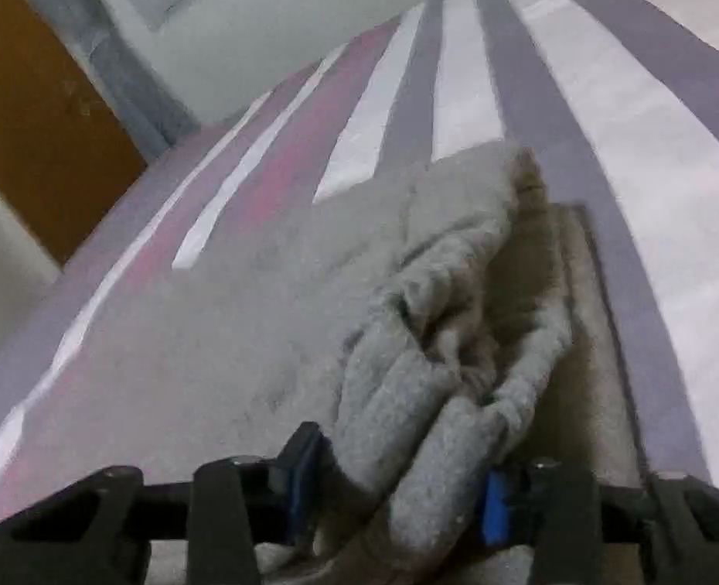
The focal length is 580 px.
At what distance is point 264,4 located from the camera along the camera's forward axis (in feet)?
5.603

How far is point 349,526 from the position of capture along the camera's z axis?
0.117 metres

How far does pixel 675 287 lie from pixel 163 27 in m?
1.989

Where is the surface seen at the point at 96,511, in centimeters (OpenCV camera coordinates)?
(-4.3, 3.5, 8.0)

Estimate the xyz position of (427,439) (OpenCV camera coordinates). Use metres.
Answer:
(0.015, 0.032, 0.122)

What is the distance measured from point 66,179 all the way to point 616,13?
2093mm

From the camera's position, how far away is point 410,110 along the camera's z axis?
48.8 centimetres

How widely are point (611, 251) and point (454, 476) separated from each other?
0.132m

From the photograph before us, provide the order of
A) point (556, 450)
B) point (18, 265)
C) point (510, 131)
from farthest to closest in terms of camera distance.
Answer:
point (18, 265) > point (510, 131) > point (556, 450)

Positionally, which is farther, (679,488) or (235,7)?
(235,7)

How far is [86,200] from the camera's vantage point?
2.037 m

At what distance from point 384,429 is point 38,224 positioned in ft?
7.874

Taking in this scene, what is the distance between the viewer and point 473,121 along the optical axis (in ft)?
1.267

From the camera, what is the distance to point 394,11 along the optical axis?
169.2 centimetres

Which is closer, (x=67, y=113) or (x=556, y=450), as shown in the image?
(x=556, y=450)

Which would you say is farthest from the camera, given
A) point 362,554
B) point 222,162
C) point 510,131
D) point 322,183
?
point 222,162

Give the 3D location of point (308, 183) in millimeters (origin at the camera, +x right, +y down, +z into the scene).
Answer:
(-45, -95, 490)

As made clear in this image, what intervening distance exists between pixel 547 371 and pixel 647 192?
0.419 feet

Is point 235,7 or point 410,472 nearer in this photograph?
point 410,472

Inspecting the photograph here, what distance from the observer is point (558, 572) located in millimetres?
59

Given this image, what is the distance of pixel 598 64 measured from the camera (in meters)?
0.348

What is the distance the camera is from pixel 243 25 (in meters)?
1.750

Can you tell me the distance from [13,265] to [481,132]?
2.246 metres
